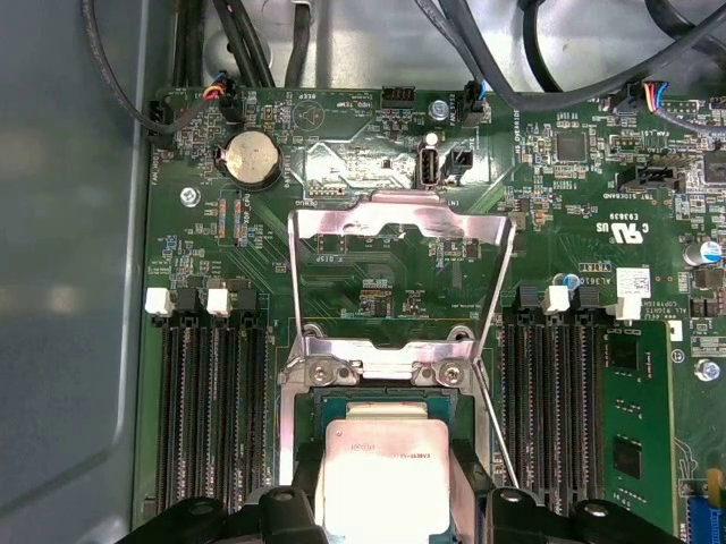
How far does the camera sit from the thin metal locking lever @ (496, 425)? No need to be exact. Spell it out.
Sixteen centimetres
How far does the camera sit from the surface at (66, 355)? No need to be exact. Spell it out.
Thirteen centimetres
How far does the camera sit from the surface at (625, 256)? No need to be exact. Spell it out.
Seventeen centimetres
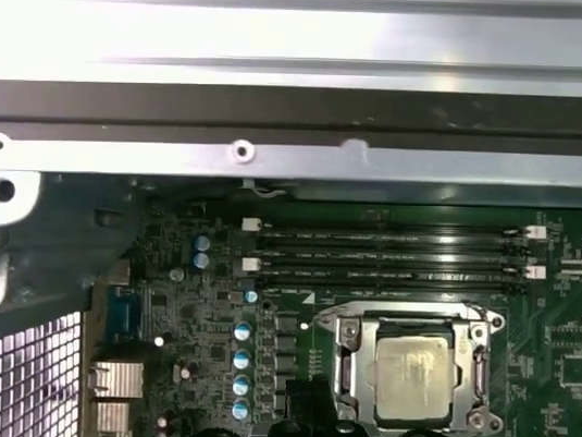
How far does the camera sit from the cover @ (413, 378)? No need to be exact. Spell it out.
Twenty-three centimetres
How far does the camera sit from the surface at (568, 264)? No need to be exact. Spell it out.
Twenty-four centimetres
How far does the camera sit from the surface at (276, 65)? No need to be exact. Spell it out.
Twenty-seven centimetres
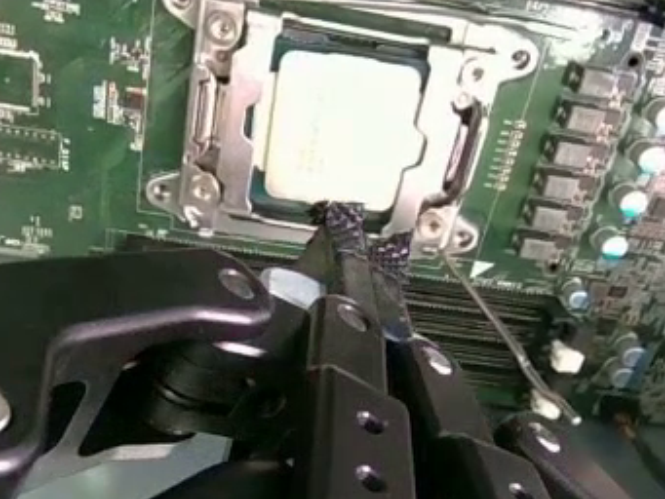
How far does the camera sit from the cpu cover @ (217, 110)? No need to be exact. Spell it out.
Twenty-two centimetres
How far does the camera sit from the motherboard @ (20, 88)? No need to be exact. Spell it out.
Twenty-two centimetres
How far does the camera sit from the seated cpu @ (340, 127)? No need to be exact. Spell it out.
Twenty-two centimetres
